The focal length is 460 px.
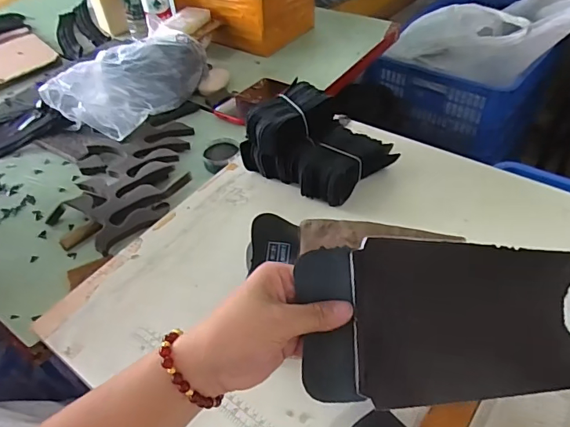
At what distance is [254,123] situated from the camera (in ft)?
2.038

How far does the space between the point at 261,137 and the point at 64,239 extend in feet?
1.124

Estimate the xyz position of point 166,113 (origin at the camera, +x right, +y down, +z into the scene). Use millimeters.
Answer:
(-232, -195, 889)

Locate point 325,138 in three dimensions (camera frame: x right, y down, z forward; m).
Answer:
(0.055, -0.103, 0.637)

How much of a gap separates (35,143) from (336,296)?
31.20 inches

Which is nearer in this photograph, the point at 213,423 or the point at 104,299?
the point at 213,423

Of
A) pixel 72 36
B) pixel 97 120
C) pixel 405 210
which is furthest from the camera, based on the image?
pixel 72 36

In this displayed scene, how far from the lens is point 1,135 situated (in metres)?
0.892

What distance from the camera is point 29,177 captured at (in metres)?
0.819

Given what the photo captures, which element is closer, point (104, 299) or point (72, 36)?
point (104, 299)

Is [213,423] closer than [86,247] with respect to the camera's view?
Yes

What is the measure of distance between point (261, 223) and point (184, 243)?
18.2cm

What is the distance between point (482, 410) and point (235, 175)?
1.437 feet

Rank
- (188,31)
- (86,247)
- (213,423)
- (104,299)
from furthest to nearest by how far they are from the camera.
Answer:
(188,31) > (86,247) > (104,299) > (213,423)

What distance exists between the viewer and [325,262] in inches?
12.77

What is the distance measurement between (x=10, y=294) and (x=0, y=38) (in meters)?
0.966

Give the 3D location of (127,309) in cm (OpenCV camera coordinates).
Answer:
(-18.7, 11.3, 52.8)

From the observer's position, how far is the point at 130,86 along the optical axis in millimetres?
835

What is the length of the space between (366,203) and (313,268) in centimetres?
31.5

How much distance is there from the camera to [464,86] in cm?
123.7

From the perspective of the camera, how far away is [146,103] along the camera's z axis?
33.16 inches

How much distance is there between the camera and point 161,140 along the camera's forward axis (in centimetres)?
84.9

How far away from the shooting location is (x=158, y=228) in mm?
616
